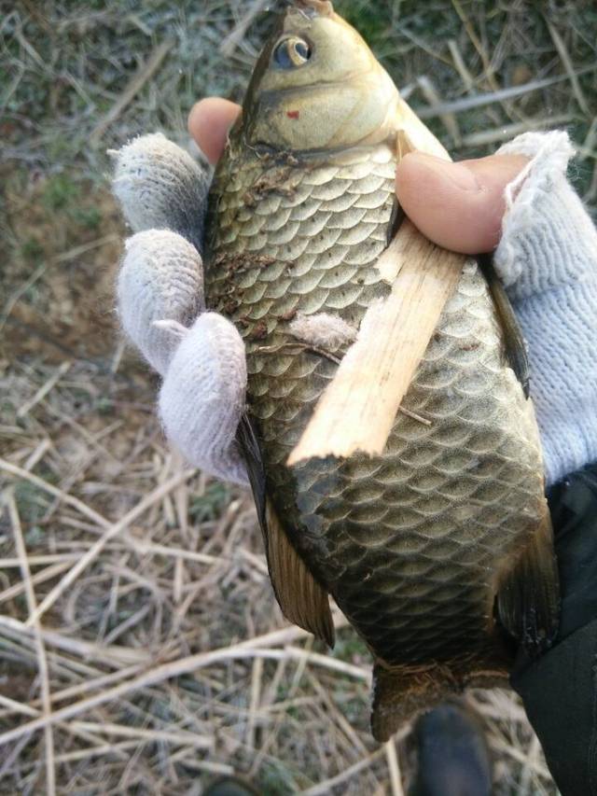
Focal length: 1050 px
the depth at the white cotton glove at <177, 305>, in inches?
Around 9.7 inches.

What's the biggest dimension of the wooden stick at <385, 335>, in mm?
Somewhere around 69 millimetres.

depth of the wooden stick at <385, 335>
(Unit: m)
Roughly 0.230 metres from the viewpoint.

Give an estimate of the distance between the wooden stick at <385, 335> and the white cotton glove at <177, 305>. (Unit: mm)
approx 51 millimetres

